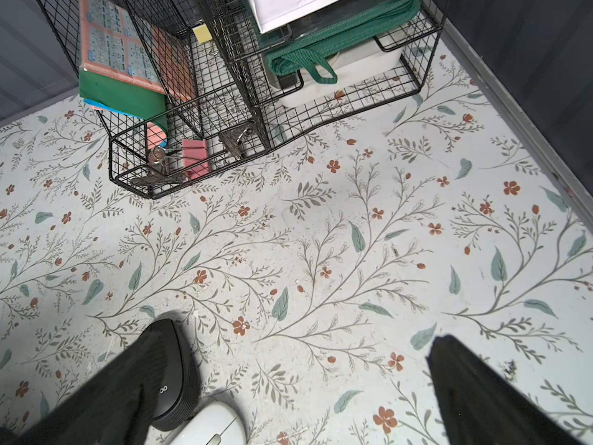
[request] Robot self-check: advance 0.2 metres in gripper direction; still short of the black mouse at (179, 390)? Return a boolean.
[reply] false
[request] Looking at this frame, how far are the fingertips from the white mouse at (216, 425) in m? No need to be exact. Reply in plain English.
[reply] Distance from the fingertips to the white mouse at (216, 425): 0.25 metres.
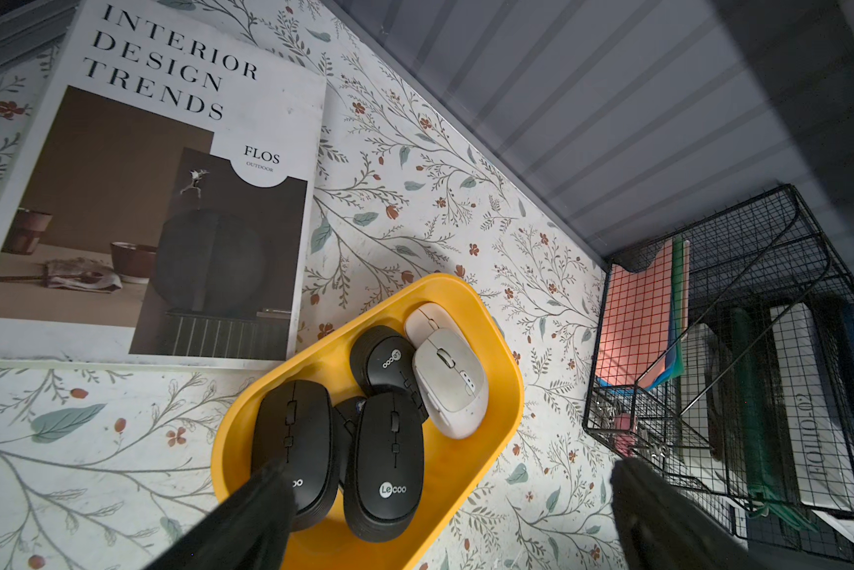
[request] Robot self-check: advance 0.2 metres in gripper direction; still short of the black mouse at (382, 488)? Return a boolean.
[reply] false
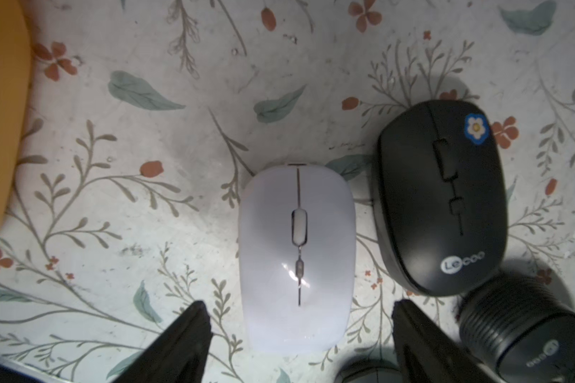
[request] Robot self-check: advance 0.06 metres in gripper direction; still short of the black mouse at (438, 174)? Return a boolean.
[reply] false
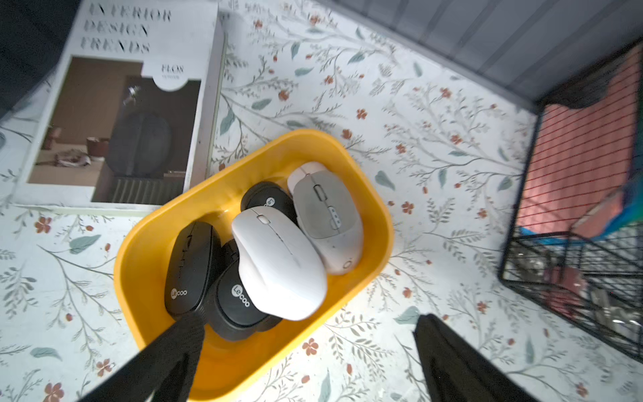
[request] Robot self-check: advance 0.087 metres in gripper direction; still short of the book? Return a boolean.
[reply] true
